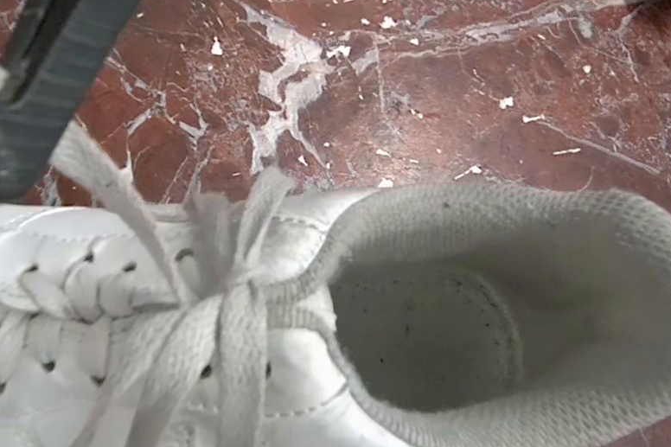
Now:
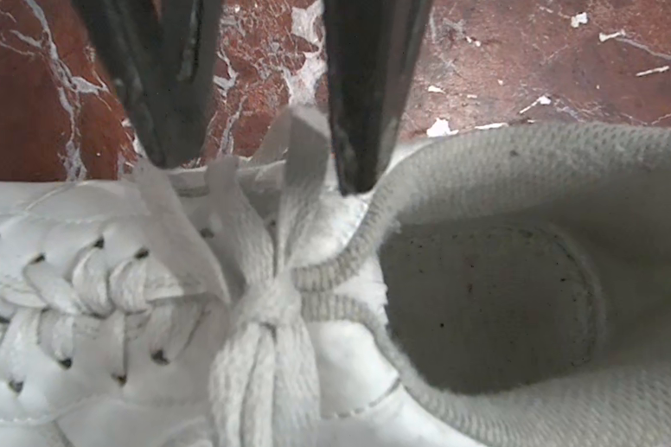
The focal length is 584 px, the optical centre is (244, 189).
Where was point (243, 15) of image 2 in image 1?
[215, 73]
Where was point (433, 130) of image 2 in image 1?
[380, 186]
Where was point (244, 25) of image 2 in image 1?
[215, 82]
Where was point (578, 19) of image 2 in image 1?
[506, 102]
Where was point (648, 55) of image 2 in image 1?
[563, 138]
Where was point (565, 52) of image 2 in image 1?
[494, 129]
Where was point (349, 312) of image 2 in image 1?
[308, 322]
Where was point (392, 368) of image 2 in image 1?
[340, 374]
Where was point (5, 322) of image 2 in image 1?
out of view
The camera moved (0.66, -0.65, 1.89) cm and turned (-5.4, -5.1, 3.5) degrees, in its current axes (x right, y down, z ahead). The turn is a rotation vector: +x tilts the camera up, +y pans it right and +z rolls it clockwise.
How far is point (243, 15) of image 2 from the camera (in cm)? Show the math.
Match in image 1: (215, 73)
Lens distortion: small, but non-square pixels can throw off triangulation
Depth ≈ 23.3 cm
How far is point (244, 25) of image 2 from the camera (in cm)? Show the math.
Match in image 1: (215, 82)
Lens distortion: small, but non-square pixels can throw off triangulation
Depth ≈ 23.1 cm
